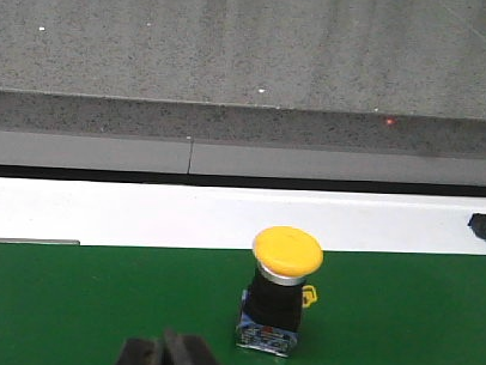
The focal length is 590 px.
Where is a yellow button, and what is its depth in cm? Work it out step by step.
Pixel: (290, 251)
Edge pixels: (254, 251), (322, 251)
Apparent size = 322 - 254 = 68 px
Physical size ≈ 3.8 cm
Depth = focal length × physical size / apparent size = 590 × 3.8 / 68 = 33.0 cm
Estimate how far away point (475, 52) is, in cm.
70.3
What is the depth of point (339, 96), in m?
0.581
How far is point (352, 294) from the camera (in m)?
0.405
